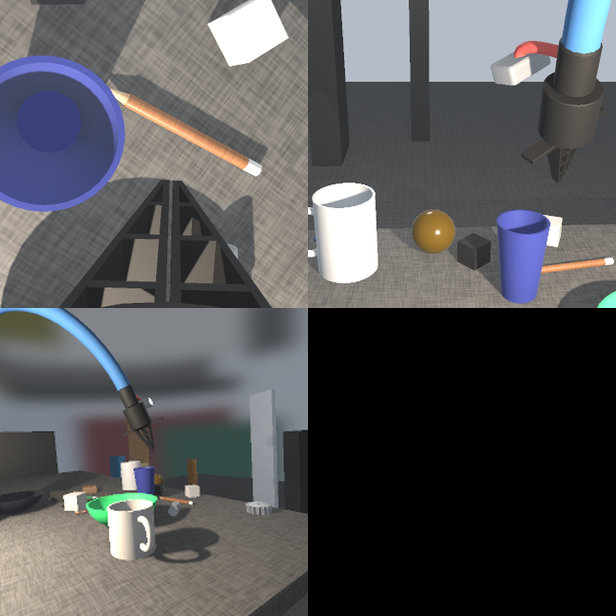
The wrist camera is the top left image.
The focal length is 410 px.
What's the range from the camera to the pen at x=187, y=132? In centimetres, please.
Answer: 30.0 centimetres, roughly.
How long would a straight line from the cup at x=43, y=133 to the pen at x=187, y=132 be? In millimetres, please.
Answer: Estimated: 102 millimetres.
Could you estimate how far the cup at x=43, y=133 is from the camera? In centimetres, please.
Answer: I'd estimate 28.2 centimetres.
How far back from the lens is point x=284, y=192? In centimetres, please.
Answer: Maybe 33.8 centimetres.
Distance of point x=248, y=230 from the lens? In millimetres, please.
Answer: It's roughly 335 millimetres from the lens.
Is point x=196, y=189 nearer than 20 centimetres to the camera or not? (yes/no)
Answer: No.
